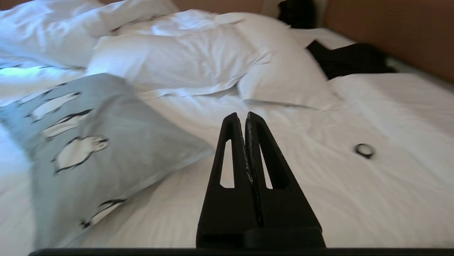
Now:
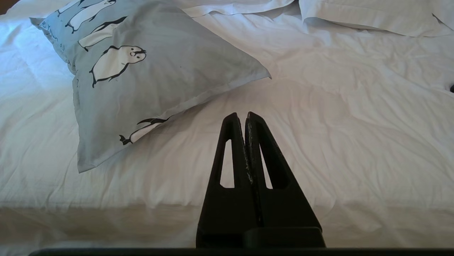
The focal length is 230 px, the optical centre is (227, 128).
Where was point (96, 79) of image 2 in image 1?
[59, 168]
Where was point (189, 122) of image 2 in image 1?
[147, 198]
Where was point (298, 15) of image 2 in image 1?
[238, 96]
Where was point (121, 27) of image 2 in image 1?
[87, 119]
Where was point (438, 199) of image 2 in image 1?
[357, 242]
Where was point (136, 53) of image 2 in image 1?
[100, 141]
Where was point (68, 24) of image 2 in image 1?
[30, 114]
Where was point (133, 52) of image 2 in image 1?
[97, 141]
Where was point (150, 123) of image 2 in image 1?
[111, 204]
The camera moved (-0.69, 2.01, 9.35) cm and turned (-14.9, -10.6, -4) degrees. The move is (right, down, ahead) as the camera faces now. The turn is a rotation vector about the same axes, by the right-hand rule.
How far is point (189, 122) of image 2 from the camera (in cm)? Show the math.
Same point in image 1: (147, 198)
Lens distortion: small
Without the rotation = (147, 198) rotated by (14.9, 10.6, 4) degrees = (192, 131)
Shift in y = 131 − 122 = 9 px, too small to triangulate
Depth by eye ≈ 49.1 cm
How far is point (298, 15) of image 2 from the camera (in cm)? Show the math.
Same point in image 1: (238, 96)
Lens distortion: small
Without the rotation = (238, 96) rotated by (14.9, 10.6, 4) degrees = (289, 32)
Shift in y = 32 − 15 = 17 px
Pixels from centre = 32 − 128 = -96 px
Depth = (focal length × move down − pixels from centre × move ahead) ÷ shift = (230 × 2.01 − (-96) × 9.35) ÷ 17 = (462.3 − (-897.6)) ÷ 17 = 1359.9 ÷ 17 = 80.0 cm
